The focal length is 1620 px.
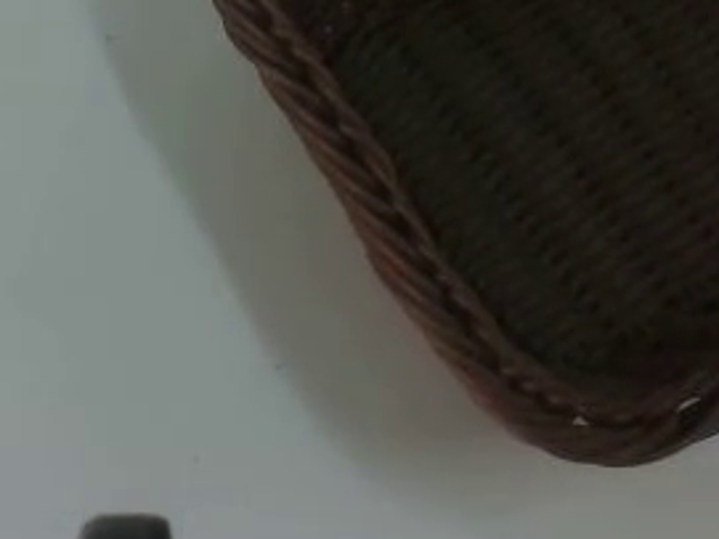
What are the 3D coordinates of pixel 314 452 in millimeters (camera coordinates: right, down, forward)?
(-12, 47, 425)

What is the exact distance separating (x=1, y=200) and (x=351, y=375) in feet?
0.352

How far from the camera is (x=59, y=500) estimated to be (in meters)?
0.405

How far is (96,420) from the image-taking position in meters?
0.417

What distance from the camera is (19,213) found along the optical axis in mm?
441

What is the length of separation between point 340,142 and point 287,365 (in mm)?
70

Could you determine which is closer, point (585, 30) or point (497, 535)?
point (497, 535)

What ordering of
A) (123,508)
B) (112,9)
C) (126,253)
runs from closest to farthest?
(123,508) < (126,253) < (112,9)

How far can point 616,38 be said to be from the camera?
49.4 cm

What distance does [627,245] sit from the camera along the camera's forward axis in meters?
0.458

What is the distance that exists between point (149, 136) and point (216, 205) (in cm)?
2.9

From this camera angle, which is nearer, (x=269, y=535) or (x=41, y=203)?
(x=269, y=535)

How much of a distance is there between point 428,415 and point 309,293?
46mm

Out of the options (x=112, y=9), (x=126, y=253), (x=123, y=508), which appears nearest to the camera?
(x=123, y=508)

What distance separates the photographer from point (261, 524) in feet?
1.356

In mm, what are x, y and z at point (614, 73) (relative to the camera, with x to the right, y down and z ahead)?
(75, -58, 487)

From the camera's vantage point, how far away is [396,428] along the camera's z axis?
1.422 feet

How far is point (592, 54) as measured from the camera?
0.488m

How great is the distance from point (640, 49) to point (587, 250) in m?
0.076

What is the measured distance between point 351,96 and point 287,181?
0.099ft

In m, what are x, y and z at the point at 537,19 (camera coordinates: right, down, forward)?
(0.053, -0.075, 0.491)

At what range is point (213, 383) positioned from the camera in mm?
429

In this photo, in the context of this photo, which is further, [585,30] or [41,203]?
[585,30]
